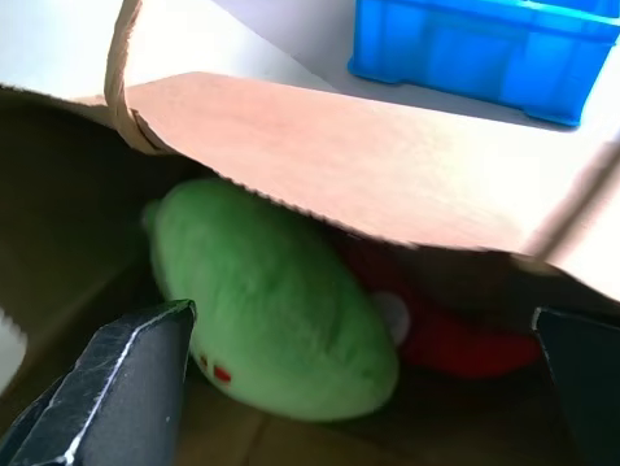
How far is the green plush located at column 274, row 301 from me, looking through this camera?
about 0.147 m
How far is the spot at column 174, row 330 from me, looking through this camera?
about 0.091 m
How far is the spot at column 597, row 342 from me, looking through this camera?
about 0.079 m
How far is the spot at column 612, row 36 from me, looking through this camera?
about 0.347 m
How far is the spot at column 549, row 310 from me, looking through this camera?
about 0.095 m
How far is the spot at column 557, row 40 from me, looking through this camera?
about 0.362 m
